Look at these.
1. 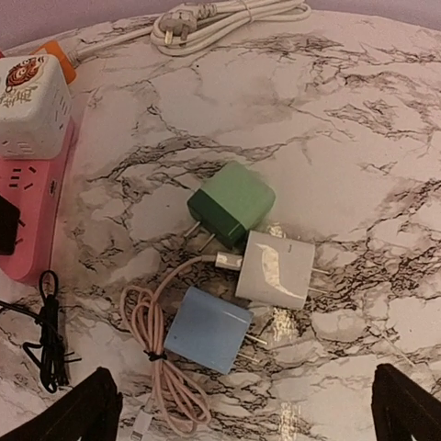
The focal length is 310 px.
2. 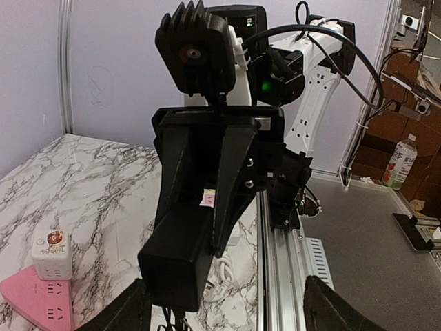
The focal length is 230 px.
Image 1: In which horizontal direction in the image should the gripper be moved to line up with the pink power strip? left
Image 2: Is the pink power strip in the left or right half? left
